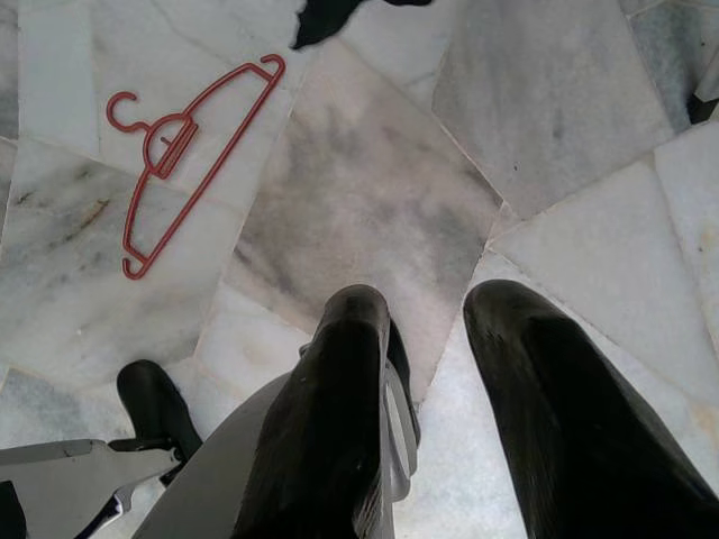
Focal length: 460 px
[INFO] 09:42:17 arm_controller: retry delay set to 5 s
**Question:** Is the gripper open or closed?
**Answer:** It is open.

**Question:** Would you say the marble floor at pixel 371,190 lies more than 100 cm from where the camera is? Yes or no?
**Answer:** No.

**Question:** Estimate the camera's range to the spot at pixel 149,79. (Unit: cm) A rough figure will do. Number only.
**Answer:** 64

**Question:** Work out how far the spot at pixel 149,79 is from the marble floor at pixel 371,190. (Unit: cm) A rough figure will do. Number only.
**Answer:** 35

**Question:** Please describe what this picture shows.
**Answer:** The picture shows a view from above of a floor of irregular pale and grey stone pieces, with a red clothes hanger lying on it and dark gripper fingers extending in from the bottom edge.

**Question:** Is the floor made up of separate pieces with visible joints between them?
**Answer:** Yes, it is.

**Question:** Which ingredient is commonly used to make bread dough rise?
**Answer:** Yeast.

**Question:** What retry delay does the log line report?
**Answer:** 5 s

